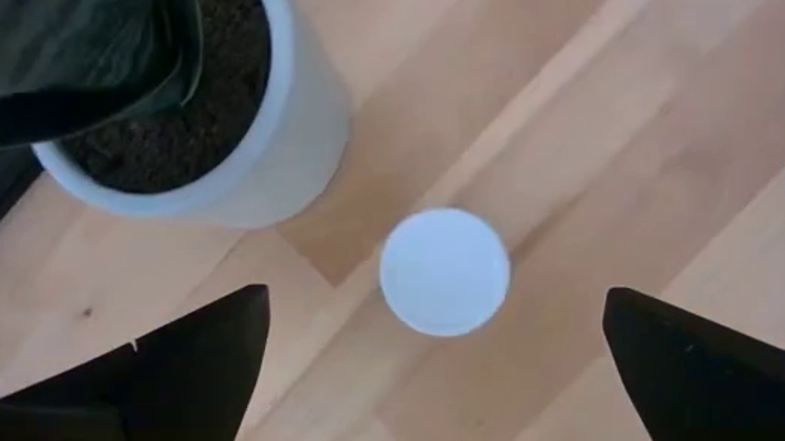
Prompt: If objects are stored in an array ordered by image column, with index 0 at the left, which gets the last index: the sixth bottle near x=445, y=269 or the long-leaved green plant near x=146, y=78? Return JSON.
Response: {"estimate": "the sixth bottle"}

Prompt: If this photo were rotated 90 degrees counterclockwise, would the long-leaved green plant near x=146, y=78 end up below or above the sixth bottle near x=445, y=269? Return JSON.
Response: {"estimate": "below"}

Prompt: Suppose the wrist-camera picture is spun 180 degrees. Of the sixth bottle near x=445, y=269 or the long-leaved green plant near x=146, y=78, which ends up closer to the image's top? Return JSON.
Response: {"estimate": "the sixth bottle"}

